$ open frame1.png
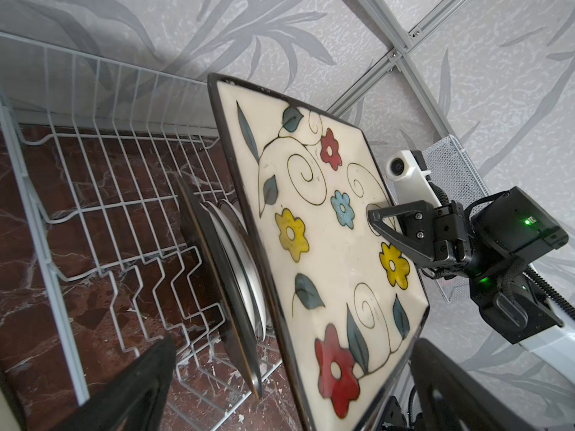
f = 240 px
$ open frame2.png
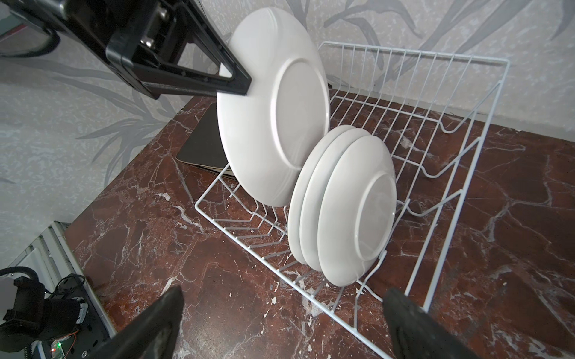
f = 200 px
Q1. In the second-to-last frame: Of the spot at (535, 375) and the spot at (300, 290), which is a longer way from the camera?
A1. Looks like the spot at (535, 375).

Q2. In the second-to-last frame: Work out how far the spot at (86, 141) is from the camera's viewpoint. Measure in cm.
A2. The camera is 38.9 cm from the spot at (86, 141).

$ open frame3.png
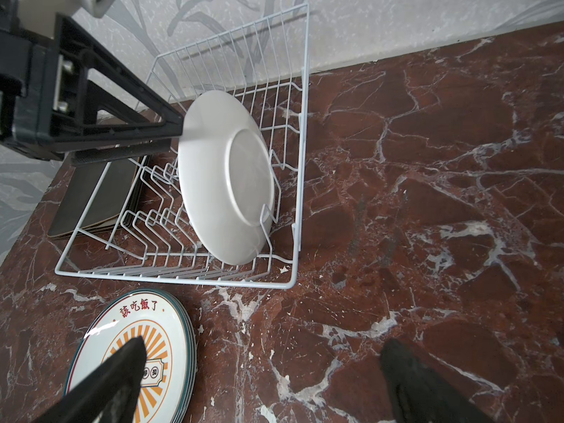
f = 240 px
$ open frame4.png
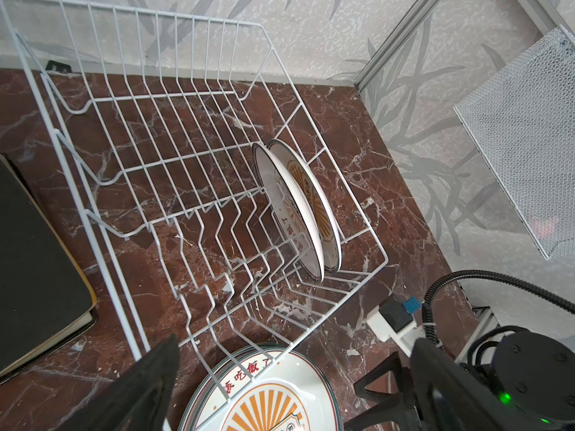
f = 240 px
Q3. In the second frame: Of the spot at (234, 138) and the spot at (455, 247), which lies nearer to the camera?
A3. The spot at (234, 138), by the look of it.

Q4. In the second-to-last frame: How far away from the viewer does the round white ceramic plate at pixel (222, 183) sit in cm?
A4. That's 24.6 cm.

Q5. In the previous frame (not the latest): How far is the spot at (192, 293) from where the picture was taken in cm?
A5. Approximately 35.9 cm.

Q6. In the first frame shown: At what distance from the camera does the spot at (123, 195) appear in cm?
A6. Estimated at 39.0 cm.

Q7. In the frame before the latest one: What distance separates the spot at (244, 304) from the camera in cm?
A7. 33.2 cm or so.

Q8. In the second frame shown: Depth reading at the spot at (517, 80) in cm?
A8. Its depth is about 36.8 cm.

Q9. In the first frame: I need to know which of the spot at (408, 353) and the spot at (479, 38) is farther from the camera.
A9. The spot at (479, 38), it's more distant.

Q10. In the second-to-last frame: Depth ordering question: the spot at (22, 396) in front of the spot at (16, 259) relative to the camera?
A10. yes

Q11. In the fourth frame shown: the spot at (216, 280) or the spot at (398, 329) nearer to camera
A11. The spot at (398, 329) is in front.

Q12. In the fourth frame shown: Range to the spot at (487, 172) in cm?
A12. The spot at (487, 172) sits about 59.0 cm away.

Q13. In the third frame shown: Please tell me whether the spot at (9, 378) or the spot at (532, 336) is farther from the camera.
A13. The spot at (9, 378) is further.

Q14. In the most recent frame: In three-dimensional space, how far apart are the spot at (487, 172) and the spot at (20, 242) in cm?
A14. About 85.0 cm.

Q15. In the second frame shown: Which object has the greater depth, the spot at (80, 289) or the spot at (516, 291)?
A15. Farther: the spot at (80, 289)

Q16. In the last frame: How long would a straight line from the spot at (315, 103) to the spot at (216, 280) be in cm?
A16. Close to 48.0 cm.

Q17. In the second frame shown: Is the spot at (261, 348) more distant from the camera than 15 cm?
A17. yes

